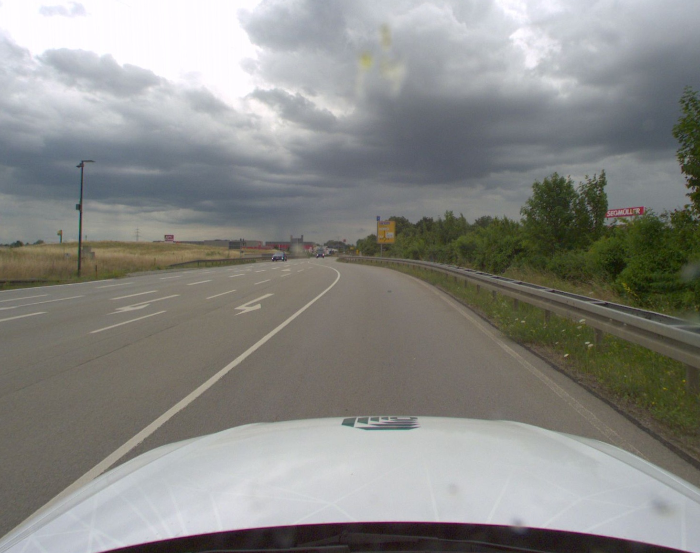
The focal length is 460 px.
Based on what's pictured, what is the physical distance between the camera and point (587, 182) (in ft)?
63.7

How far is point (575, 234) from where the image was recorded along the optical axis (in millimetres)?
19214

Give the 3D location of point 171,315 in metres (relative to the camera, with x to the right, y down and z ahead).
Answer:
(-4.19, 0.89, 11.33)

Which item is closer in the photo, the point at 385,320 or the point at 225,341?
the point at 225,341

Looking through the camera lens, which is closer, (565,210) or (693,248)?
(693,248)

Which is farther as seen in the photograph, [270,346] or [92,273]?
[92,273]

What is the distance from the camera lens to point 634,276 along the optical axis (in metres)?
12.0

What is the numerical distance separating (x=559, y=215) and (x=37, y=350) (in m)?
19.5

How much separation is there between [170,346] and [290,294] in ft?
27.0

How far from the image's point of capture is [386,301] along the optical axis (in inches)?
521

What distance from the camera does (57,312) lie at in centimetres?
1266

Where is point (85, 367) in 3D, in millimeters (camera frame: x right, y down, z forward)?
(-3486, 1175, 6443)

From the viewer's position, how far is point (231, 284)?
21536 millimetres

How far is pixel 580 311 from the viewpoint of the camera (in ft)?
20.8

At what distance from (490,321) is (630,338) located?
14.2 ft

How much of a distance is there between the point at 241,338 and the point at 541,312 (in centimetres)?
570

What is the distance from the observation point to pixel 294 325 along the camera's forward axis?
9.42 m

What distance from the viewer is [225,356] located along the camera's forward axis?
22.5ft

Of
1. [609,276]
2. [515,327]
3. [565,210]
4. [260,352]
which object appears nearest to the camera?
[260,352]

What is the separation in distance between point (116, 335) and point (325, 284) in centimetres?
1145

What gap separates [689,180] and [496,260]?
13.5 metres

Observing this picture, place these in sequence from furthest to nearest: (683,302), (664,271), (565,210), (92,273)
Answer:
(92,273), (565,210), (664,271), (683,302)

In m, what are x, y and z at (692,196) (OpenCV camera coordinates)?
(8.55, -1.96, 10.98)
